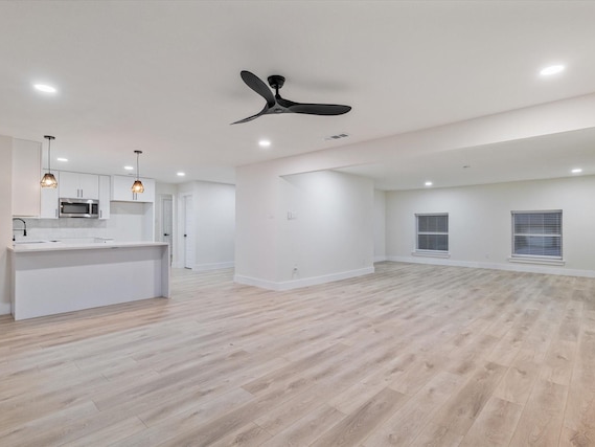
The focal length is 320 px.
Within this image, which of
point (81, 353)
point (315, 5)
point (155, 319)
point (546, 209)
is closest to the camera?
point (315, 5)

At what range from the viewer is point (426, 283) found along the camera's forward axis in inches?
265

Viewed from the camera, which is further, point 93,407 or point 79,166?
point 79,166

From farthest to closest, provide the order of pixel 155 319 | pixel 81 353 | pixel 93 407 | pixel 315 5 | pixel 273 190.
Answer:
pixel 273 190
pixel 155 319
pixel 81 353
pixel 93 407
pixel 315 5

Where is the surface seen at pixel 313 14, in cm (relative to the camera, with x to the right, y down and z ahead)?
(10, -127, 195)

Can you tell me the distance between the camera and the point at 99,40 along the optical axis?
7.27 feet

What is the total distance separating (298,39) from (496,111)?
2.52 metres

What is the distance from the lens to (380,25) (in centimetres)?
206

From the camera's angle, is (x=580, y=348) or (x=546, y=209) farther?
(x=546, y=209)

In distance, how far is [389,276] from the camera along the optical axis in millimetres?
7520

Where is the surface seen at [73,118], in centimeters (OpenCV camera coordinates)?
(-265, -124, 384)

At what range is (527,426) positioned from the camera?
1999 mm

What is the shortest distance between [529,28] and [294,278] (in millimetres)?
5055

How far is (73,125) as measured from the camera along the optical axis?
408cm

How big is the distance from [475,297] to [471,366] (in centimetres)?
298

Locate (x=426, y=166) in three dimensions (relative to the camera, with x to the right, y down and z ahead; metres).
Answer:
(2.56, -1.12, 6.38)

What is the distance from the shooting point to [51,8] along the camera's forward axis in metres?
1.89

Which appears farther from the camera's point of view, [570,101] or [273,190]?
[273,190]

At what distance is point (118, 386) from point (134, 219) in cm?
727

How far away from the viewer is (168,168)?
7.01 meters

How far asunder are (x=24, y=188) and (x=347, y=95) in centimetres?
491

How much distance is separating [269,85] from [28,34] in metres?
1.69

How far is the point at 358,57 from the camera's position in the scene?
2451 millimetres
